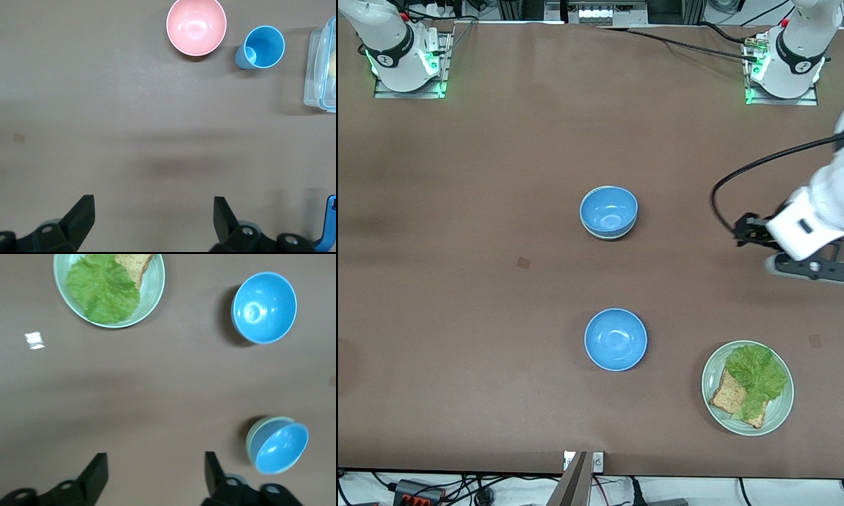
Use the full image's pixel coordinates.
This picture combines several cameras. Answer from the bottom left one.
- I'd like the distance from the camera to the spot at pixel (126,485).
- around 47.8cm
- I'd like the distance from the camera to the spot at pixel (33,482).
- around 44.7cm
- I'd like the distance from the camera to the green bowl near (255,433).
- around 45.1cm
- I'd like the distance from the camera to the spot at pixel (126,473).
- around 47.3cm
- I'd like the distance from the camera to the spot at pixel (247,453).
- around 47.0cm
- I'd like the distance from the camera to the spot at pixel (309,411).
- around 50.8cm
